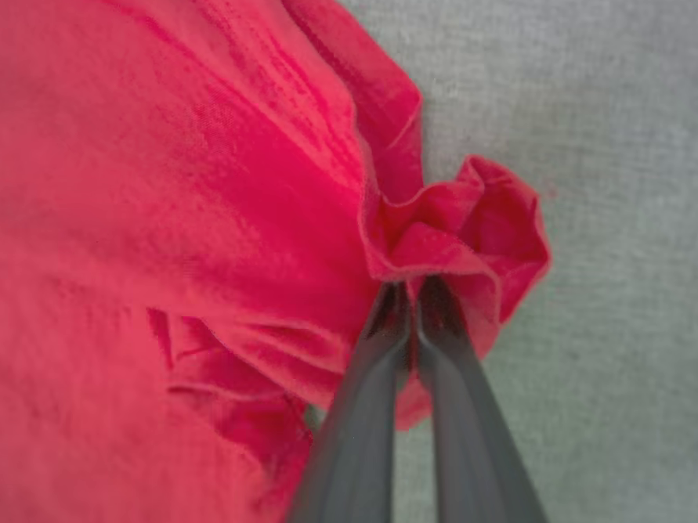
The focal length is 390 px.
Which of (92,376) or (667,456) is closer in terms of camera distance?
(667,456)

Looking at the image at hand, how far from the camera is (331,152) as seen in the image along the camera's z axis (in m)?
0.112

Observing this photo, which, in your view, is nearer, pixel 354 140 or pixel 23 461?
pixel 354 140

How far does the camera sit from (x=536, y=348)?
0.109m

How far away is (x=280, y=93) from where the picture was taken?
0.114 meters

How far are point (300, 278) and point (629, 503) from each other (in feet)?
0.421

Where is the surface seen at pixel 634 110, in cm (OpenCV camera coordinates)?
(8.1, -4.3, 9.6)

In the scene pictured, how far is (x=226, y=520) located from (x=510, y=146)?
150 mm

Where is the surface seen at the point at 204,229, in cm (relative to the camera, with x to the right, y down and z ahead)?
(-4.3, -1.0, 12.2)

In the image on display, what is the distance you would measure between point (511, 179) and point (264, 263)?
0.248 ft

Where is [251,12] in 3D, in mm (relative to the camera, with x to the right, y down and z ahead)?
(-27, -70, 110)

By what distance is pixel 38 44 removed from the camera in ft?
0.420

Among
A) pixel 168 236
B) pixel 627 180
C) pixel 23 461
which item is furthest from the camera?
pixel 23 461

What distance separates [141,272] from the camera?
0.408ft

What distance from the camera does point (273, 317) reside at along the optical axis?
0.373 ft

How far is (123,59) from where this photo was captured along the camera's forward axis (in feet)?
0.407

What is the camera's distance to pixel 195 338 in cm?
12.8

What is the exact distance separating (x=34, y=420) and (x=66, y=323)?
3.9cm

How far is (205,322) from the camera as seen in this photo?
0.405 feet

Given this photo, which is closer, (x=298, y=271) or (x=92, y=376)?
(x=298, y=271)

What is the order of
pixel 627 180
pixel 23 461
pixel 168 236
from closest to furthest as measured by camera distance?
pixel 627 180, pixel 168 236, pixel 23 461

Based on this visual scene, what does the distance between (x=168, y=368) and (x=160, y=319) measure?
0.053ft

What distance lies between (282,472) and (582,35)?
158 mm
